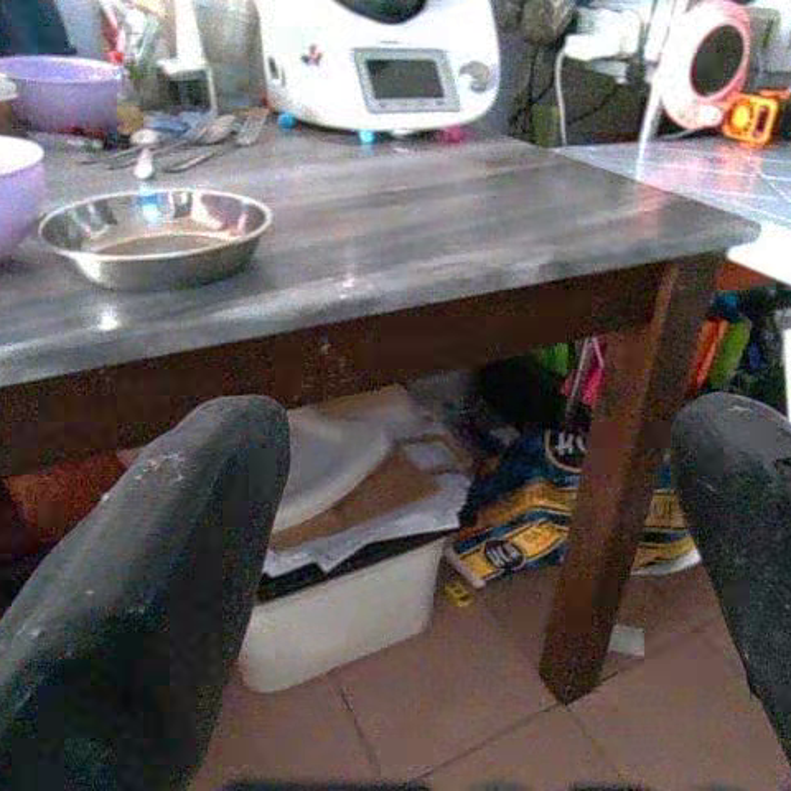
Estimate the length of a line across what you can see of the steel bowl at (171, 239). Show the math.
Real size ≈ 12.1 cm
Edges: (43, 239), (259, 239)
Size in pixels = 259 − 43 = 216 px
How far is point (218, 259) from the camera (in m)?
0.386
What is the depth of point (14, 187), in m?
0.356
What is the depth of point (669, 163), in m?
0.771
